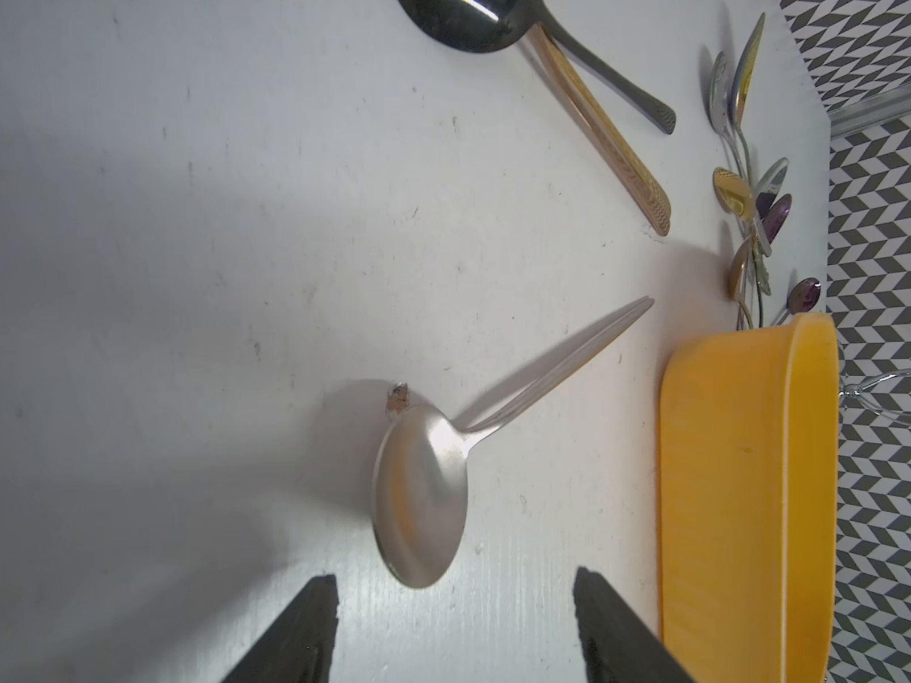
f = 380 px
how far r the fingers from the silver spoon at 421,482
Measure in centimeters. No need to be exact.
approx. 3 centimeters

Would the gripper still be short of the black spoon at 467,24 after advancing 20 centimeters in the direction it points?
no

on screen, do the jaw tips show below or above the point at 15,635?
above

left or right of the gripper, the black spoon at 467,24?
right

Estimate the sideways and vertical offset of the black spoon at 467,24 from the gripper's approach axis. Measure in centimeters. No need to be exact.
1 centimeter to the right, then 13 centimeters up

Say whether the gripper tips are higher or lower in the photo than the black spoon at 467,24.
lower

